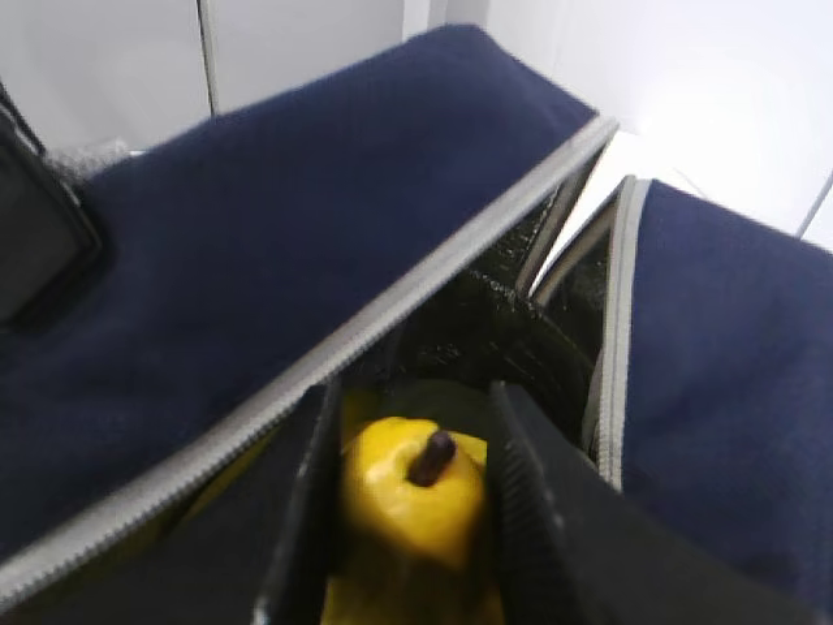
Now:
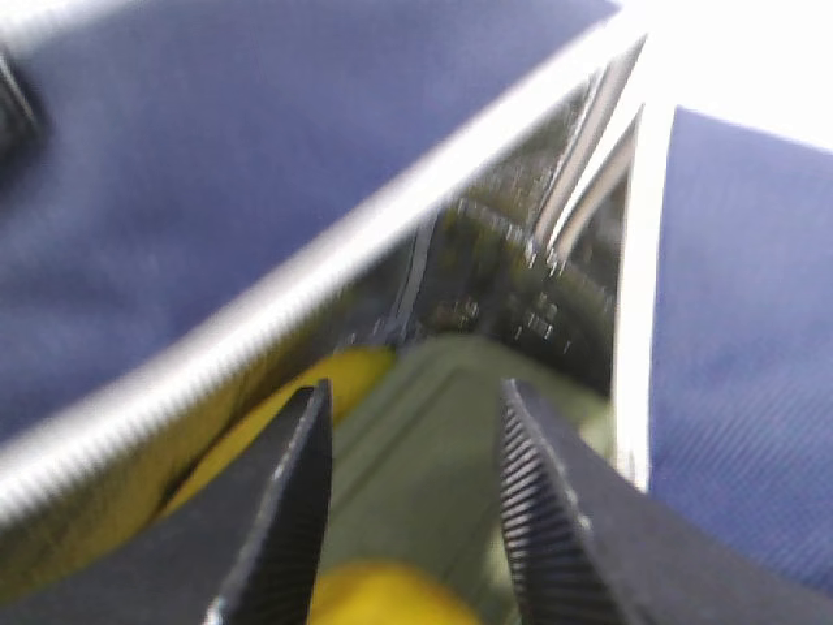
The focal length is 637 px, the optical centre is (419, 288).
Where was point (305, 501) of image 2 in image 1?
on the gripper
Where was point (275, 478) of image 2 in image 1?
on the gripper
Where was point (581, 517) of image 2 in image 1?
on the gripper
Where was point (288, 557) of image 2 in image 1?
on the gripper
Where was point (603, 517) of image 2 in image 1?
on the gripper
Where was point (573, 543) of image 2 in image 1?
on the gripper
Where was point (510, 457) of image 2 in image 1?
on the gripper
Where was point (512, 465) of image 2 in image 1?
on the gripper
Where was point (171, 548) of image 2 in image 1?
on the gripper
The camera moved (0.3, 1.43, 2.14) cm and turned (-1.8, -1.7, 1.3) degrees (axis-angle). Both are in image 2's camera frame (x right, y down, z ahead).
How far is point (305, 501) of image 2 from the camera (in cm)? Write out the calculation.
Same point in image 1: it moves with the camera, so can't triangulate
Depth ~ 9.7 cm
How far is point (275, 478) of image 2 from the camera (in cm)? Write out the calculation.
Same point in image 1: it moves with the camera, so can't triangulate
Depth ~ 8.4 cm
